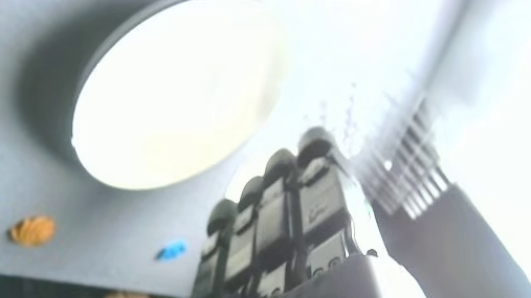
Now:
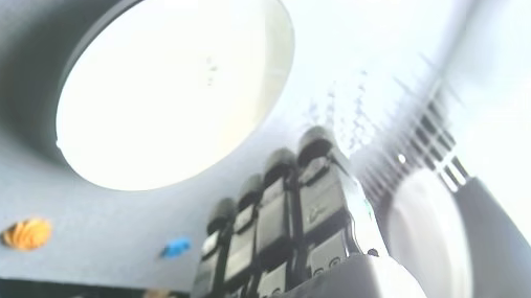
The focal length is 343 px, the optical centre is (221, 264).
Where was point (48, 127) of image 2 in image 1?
[65, 125]
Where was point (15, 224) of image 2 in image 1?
[22, 220]
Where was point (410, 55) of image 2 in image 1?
[396, 70]
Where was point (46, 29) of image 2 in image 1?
[68, 36]
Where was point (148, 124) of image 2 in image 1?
[153, 128]
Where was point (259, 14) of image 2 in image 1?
[260, 27]
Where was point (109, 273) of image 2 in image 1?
[107, 274]
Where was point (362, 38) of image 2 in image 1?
[353, 52]
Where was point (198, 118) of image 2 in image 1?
[200, 123]
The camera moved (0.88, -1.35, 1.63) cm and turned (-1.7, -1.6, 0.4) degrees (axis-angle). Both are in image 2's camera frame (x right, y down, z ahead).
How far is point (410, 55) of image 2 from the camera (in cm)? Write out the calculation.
In image 1: (396, 70)
Lens distortion: small
Corrected for the turn = (396, 70) rotated by (1.7, 1.6, -0.4) degrees = (410, 52)
Shift in y = 52 - 55 = -3 px, too small to triangulate
Estimated depth ≈ 43.6 cm
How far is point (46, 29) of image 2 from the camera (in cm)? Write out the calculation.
In image 1: (68, 36)
Lens distortion: small
Corrected for the turn = (68, 36) rotated by (1.7, 1.6, -0.4) degrees = (75, 25)
Shift in x = 75 - 46 = 29 px
Pixels from centre = 75 - 221 = -146 px
Depth = (focal length × move right - pixels from centre × move ahead) / shift = (343 × 0.88 - (-146) × 1.63) / 29 = (301.84 - (-237.98)) / 29 = 539.82 / 29 = 18.6 cm
